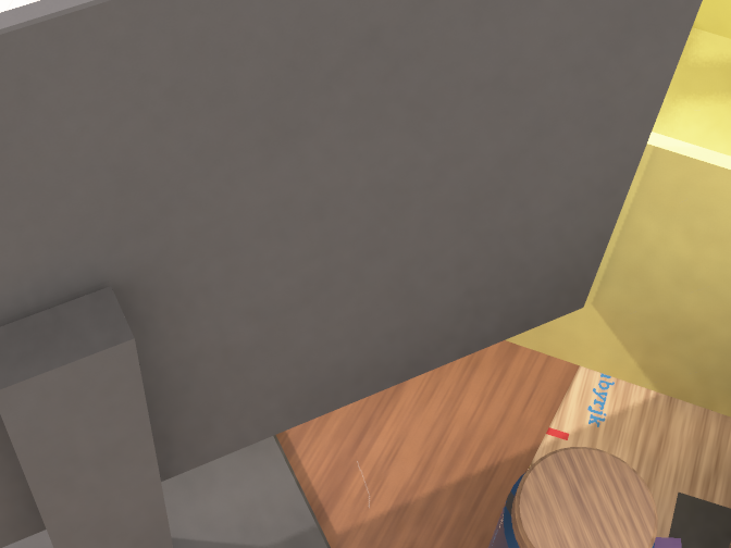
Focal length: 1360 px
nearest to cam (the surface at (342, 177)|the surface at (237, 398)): The surface at (342, 177).
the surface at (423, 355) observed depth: 713 mm.
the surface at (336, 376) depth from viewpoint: 686 mm.
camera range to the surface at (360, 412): 806 mm.
